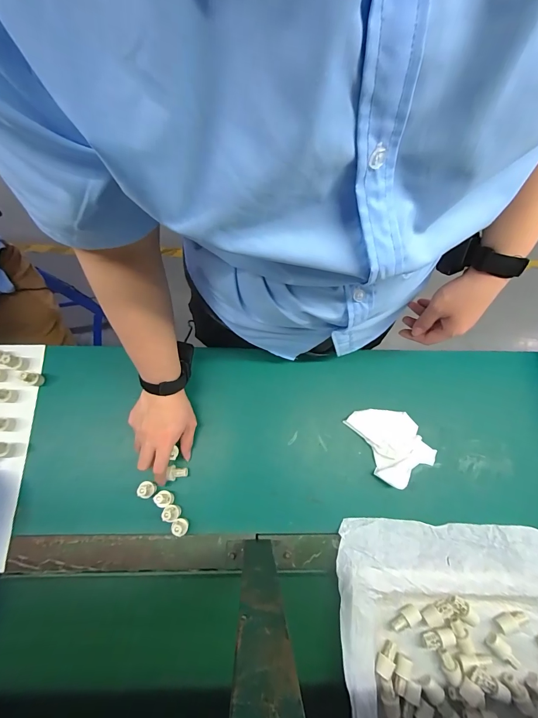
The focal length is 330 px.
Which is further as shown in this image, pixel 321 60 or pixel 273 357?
pixel 273 357

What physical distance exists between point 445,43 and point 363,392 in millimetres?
485

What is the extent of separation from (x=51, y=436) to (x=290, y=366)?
0.408 meters

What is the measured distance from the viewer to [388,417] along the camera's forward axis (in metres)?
0.562

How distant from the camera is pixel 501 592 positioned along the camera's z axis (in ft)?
1.576

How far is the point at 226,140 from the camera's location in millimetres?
171

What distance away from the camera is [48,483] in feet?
1.694

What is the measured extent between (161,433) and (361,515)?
1.114ft

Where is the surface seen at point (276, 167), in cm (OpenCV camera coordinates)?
(0.4, -10.2, 17.6)

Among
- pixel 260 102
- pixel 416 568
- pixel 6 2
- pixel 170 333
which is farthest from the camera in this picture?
pixel 416 568

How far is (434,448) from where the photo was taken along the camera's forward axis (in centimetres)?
55.6

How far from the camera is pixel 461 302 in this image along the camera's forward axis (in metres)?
0.415

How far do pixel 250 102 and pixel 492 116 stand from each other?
0.127m

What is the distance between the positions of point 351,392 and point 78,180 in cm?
48.9

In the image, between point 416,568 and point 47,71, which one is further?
point 416,568

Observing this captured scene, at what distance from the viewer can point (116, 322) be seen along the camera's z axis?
15.46 inches

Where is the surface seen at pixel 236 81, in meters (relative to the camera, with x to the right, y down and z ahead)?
(-0.015, -0.127, 0.151)

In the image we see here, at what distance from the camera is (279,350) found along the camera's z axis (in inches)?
20.57

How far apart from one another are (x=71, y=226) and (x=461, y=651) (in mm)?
710

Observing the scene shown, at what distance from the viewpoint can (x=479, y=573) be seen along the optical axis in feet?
1.603

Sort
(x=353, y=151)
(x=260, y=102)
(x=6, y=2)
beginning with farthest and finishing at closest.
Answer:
(x=353, y=151) > (x=260, y=102) > (x=6, y=2)

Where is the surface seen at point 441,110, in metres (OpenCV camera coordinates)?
(0.090, -0.130, 0.172)

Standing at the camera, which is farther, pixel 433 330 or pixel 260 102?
pixel 433 330
